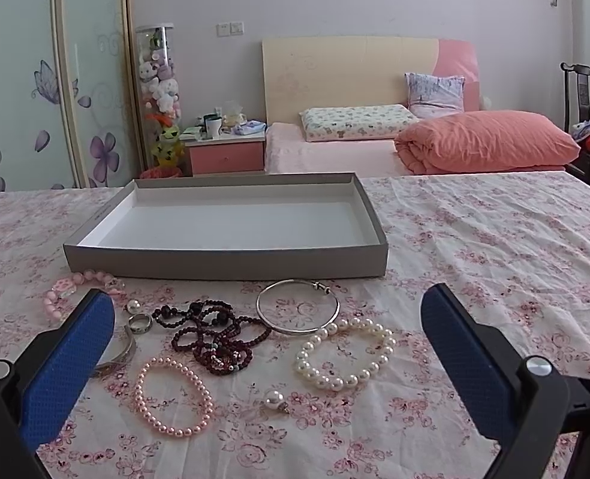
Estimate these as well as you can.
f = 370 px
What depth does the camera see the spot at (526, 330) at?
around 26 cm
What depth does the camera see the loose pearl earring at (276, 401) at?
around 22 cm
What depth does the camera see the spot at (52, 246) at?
around 40 cm
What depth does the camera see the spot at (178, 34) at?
around 203 cm
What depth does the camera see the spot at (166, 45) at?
around 193 cm
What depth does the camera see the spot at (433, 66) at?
around 215 cm
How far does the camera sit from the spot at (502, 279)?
around 32 cm
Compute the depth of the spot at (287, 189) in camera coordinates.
around 51 cm
